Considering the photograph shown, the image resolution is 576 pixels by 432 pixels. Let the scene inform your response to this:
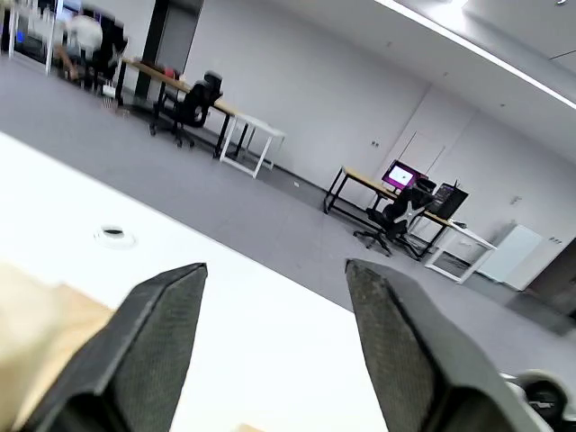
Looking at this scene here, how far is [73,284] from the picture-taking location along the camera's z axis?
0.295 m

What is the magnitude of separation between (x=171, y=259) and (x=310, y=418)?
273mm

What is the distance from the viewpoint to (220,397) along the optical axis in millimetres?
268

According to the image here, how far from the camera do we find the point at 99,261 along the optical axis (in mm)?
340

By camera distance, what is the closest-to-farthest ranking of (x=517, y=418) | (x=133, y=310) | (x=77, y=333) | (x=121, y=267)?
1. (x=517, y=418)
2. (x=133, y=310)
3. (x=77, y=333)
4. (x=121, y=267)

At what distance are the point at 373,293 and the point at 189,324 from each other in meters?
0.058

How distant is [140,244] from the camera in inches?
15.65

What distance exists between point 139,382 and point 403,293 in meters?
0.063

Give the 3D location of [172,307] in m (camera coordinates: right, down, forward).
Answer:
(-0.030, 0.018, 0.073)

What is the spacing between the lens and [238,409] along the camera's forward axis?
26.6 centimetres

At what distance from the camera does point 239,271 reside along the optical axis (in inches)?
17.57

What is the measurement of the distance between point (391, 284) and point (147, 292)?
63mm

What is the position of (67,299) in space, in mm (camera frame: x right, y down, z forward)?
(-212, 59, 268)

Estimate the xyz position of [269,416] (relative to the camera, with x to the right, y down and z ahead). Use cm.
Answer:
(-1.4, 17.7, 27.4)

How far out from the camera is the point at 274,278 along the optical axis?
470 mm

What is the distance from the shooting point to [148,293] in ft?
0.229

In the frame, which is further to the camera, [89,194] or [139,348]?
[89,194]

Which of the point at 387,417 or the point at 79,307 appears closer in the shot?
the point at 387,417

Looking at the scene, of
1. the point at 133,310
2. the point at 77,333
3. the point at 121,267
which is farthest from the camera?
the point at 121,267

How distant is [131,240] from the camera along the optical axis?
395 millimetres

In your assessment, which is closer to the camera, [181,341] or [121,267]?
[181,341]

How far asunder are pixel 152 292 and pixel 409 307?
63 mm
